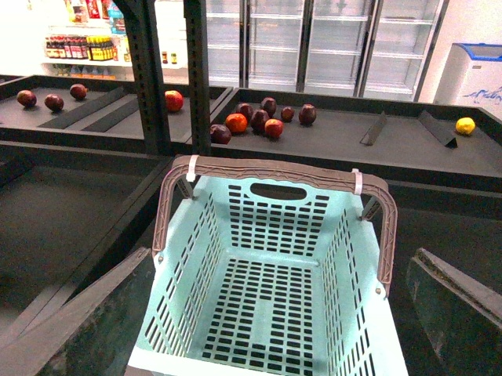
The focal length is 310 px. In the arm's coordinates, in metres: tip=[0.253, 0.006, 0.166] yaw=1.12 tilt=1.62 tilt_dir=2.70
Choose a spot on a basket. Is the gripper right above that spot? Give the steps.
Basket: pixel (357, 312)
Where the gripper would land: below the picture
Error right in the picture ≈ 0.137 m
Error up in the picture ≈ 0.204 m
Picture right, in the arm's axes = (cos(yaw), sin(yaw)) = (cos(1.12), sin(1.12)) = (0.436, 0.900)
Picture up, in the arm's axes = (-sin(yaw), cos(yaw)) = (-0.900, 0.436)
Move = error right × picture right + error up × picture up = 0.137 × (0.436, 0.900) + 0.204 × (-0.900, 0.436) = (-0.124, 0.212) m
Target = tip + move = (0.253, 0.006) + (-0.124, 0.212) = (0.129, 0.218) m
Distance to move = √((-0.124)² + 0.212²) = 0.246 m
Lined up (within 0.02 m)? 0.246 ≥ 0.02, so no
